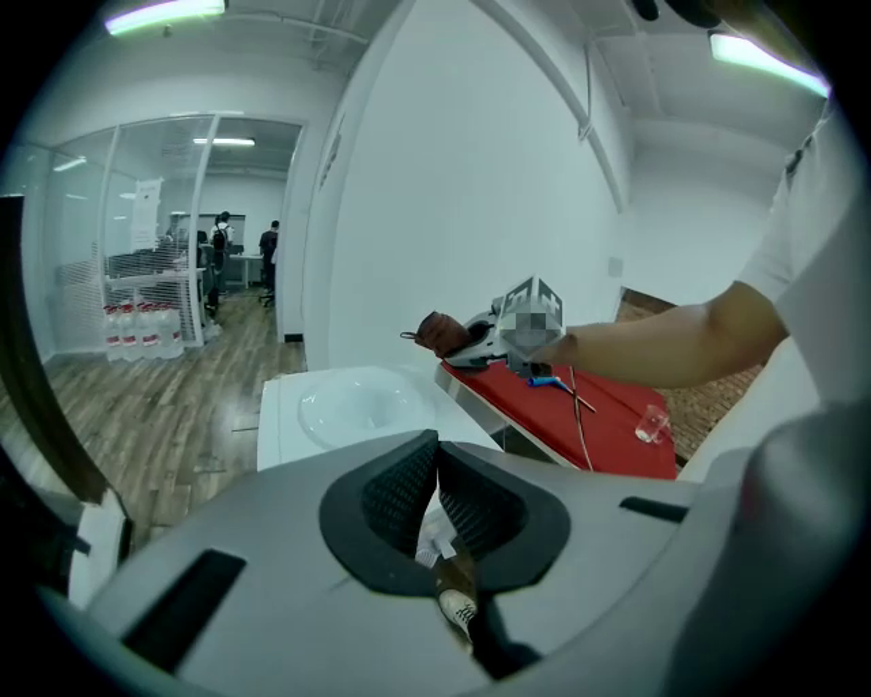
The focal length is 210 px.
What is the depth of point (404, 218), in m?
0.46
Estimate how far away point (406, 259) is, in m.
0.50
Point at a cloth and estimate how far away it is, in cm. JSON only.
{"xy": [436, 331], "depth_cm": 33.1}
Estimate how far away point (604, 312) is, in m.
1.78
